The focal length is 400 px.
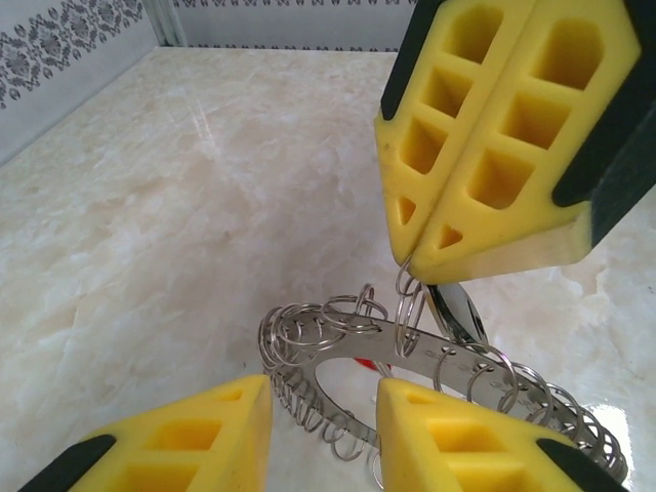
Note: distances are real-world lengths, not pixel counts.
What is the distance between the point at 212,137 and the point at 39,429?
33.4 centimetres

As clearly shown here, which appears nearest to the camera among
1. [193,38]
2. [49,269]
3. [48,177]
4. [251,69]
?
[49,269]

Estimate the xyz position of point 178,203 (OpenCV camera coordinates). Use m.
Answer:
(-0.142, -0.046, 0.403)

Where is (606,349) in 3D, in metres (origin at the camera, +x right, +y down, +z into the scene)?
(0.182, 0.063, 0.254)

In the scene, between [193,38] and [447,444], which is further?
[193,38]

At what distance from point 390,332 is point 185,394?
7.69 inches

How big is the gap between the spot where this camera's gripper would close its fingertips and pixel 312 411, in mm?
167

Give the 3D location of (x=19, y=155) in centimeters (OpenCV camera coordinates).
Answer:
(-38.0, -11.9, 50.3)

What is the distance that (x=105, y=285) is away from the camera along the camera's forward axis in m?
0.341

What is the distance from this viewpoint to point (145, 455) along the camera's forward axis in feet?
0.195

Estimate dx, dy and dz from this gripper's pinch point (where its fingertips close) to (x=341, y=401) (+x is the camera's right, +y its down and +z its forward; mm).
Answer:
(12, 61, 159)

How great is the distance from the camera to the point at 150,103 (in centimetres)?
55.5

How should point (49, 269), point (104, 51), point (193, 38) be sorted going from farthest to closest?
point (193, 38)
point (104, 51)
point (49, 269)

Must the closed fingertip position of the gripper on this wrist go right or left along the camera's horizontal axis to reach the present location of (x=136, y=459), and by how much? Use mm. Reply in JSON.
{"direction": "left", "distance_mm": 28}

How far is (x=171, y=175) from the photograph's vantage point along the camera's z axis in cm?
43.6

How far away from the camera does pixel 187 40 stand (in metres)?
0.755

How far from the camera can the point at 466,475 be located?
0.193ft

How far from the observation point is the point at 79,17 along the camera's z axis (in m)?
0.595

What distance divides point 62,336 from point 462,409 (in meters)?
0.331

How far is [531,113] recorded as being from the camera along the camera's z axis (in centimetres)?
7.6

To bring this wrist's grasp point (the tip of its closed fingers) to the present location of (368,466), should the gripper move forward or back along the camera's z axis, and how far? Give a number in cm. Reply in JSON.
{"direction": "forward", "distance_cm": 13.3}

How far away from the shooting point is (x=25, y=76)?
53.8 centimetres

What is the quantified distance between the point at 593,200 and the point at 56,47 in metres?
0.715

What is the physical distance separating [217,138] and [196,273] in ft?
0.663

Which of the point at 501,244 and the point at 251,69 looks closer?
the point at 501,244

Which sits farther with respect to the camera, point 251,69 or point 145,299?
point 251,69

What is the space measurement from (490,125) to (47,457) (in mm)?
309
